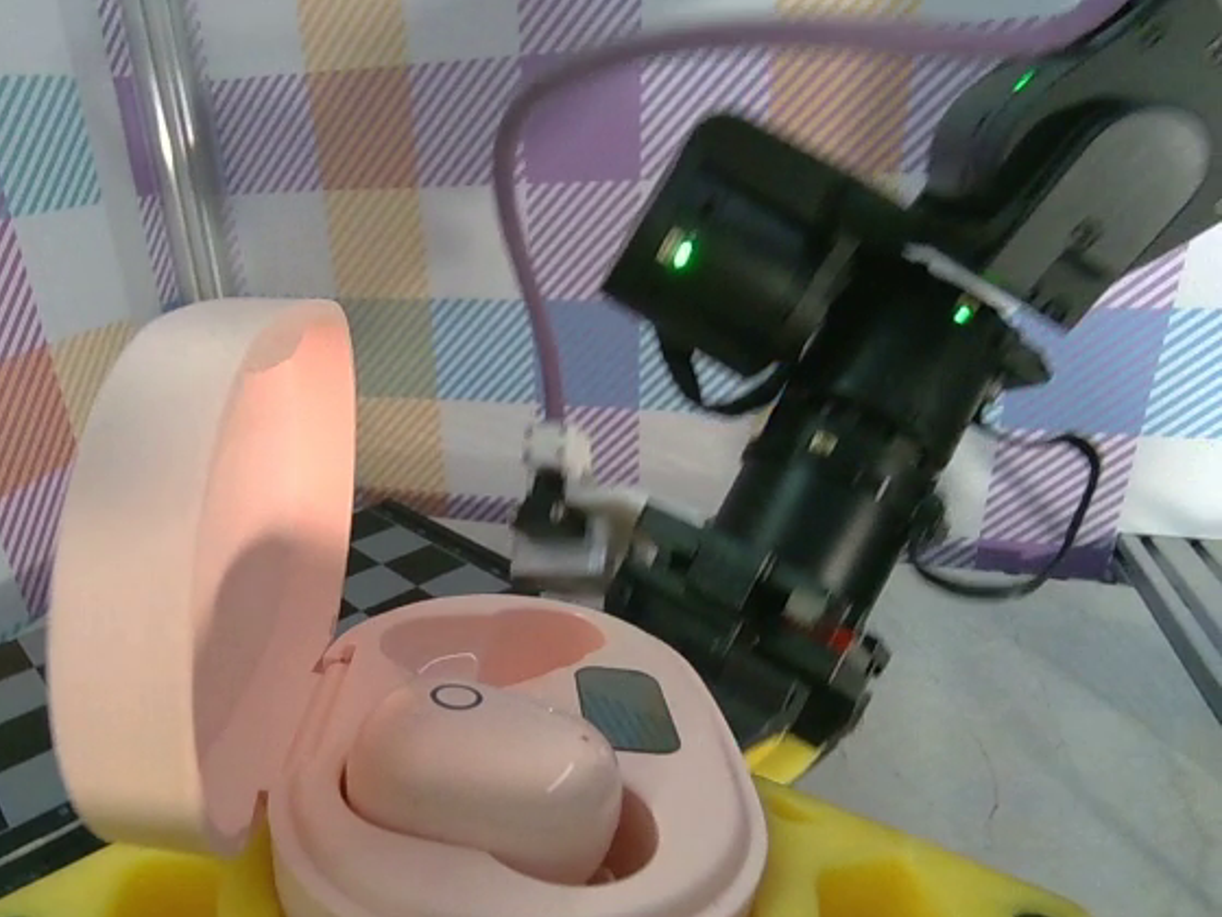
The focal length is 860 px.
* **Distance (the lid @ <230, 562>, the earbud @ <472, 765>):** 3.3 centimeters.
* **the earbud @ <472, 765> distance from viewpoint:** 6.1 centimeters.
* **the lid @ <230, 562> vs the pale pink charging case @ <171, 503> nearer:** The pale pink charging case.
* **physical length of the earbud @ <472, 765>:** 2.0 centimeters.
